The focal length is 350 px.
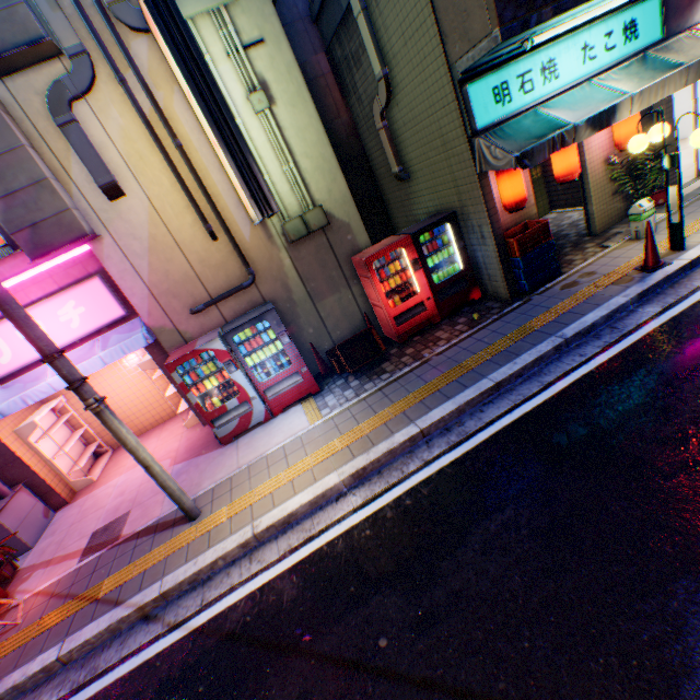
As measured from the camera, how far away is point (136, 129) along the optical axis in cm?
616

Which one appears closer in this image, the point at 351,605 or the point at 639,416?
the point at 351,605

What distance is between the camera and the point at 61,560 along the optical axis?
6.25 meters

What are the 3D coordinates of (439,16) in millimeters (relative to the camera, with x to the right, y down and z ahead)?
(1397, -5219, 5484)

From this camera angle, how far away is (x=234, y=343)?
675cm

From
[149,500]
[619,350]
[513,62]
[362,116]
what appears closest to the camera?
[619,350]

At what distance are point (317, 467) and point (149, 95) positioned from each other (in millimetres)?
6803

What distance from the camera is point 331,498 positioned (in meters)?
5.02

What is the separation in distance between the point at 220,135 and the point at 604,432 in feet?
21.4

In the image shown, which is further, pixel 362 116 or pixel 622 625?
pixel 362 116

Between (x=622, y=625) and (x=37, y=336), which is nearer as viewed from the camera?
(x=622, y=625)

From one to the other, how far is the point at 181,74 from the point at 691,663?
8215mm

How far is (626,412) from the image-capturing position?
4.21 metres

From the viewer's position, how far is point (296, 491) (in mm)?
5168

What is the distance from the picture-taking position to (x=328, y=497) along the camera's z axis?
5.01 metres

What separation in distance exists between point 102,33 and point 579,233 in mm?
10739

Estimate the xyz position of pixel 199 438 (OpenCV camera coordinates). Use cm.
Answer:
(-351, 206, 818)

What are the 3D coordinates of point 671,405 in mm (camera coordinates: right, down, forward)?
(3708, 638, 4043)

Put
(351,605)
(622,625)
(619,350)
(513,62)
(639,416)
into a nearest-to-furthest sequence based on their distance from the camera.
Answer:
(622,625)
(351,605)
(639,416)
(619,350)
(513,62)

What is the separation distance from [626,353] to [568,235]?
218 inches

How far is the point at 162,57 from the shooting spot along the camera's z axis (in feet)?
19.7

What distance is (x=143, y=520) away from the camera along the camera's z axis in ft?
20.5

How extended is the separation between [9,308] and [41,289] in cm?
338
